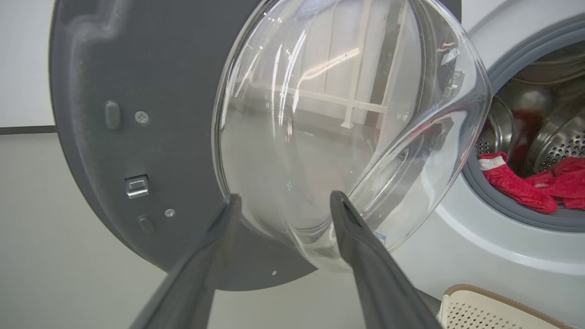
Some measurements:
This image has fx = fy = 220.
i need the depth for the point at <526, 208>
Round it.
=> around 37 centimetres
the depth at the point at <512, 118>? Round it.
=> around 56 centimetres
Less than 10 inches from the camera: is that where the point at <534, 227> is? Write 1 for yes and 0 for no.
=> 0
